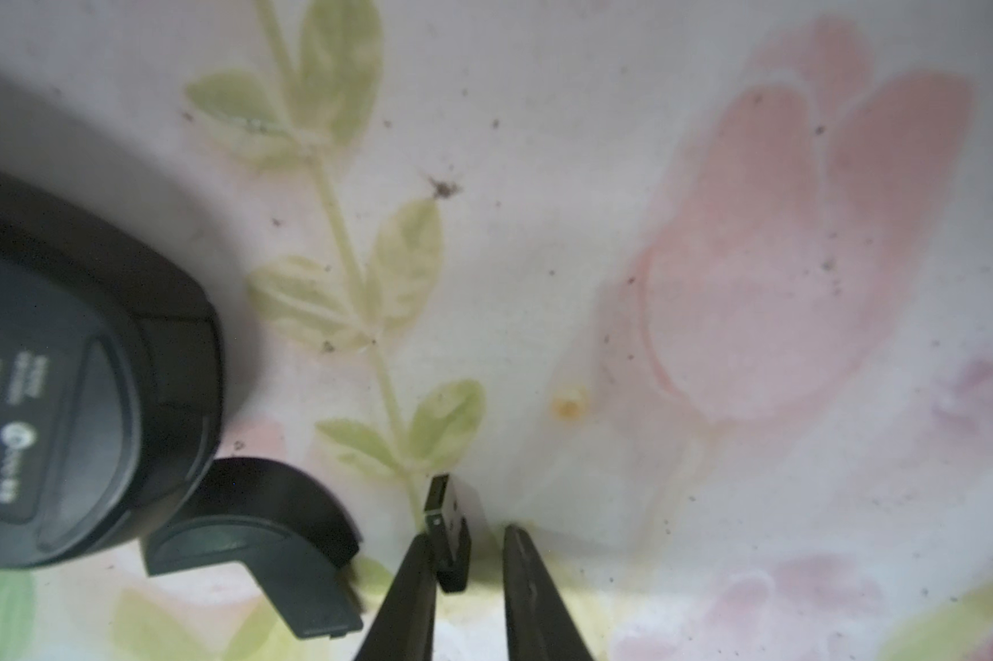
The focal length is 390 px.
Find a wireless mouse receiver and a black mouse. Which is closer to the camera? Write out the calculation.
Wireless mouse receiver: pixel (447, 524), depth ~ 8.7 cm
Black mouse: pixel (40, 386), depth ~ 5.8 cm
Comparison: 5.8 < 8.7
Closer to the camera: black mouse
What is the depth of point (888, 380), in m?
0.080
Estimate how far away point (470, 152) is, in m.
0.068
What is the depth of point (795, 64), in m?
0.063
